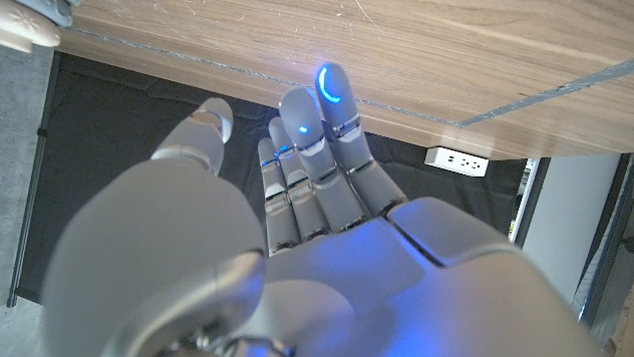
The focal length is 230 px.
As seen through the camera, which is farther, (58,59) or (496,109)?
(58,59)

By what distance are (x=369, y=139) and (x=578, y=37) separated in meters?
0.523

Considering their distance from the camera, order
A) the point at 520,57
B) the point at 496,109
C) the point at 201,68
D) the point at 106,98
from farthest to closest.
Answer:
1. the point at 106,98
2. the point at 201,68
3. the point at 496,109
4. the point at 520,57

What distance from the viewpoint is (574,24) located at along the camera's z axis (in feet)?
0.551

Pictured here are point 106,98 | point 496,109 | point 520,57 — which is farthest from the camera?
point 106,98

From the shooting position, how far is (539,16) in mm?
168

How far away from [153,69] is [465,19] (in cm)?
75.9

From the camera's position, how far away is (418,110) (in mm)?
408

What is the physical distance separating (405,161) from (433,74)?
17.19 inches

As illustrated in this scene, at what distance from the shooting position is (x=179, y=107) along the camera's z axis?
2.350ft

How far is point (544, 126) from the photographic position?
34.0 centimetres

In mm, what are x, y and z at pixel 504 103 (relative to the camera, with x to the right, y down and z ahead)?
(248, -91, 306)

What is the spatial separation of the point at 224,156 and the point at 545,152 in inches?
31.28

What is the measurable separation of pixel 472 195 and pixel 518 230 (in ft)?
0.421

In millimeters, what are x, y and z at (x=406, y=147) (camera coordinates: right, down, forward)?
(273, -85, 693)

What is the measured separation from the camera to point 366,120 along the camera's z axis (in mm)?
568

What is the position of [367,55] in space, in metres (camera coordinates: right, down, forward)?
(0.061, -0.137, 0.276)

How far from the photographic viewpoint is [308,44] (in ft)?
0.947

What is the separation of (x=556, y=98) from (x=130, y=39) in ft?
2.257

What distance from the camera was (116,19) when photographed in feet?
1.213

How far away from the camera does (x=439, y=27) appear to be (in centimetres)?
20.3

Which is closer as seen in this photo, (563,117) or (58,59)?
(563,117)
